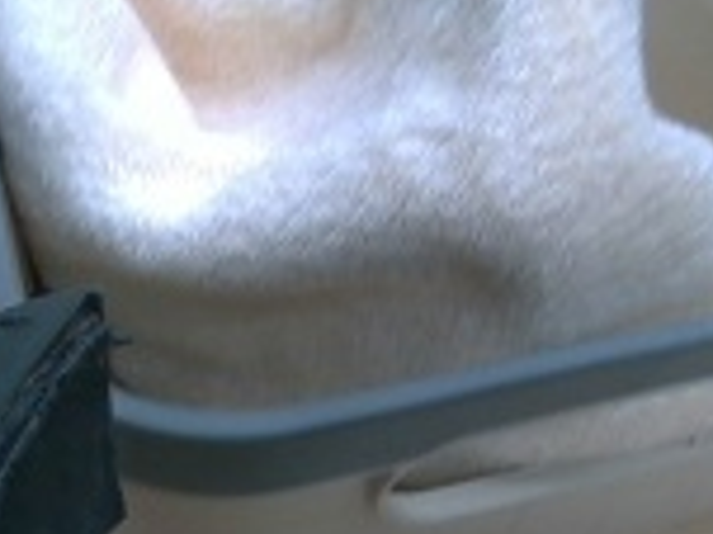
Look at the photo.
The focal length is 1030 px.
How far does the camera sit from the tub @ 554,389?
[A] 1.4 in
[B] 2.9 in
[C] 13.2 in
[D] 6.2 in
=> D
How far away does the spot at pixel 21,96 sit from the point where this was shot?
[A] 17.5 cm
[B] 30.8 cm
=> A
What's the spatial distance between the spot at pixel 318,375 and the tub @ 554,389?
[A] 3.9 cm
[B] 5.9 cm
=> A
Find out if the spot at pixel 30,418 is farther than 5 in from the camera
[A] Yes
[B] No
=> B
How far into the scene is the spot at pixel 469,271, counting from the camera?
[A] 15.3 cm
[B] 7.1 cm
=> A
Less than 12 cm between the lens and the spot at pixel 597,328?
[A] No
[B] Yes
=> A
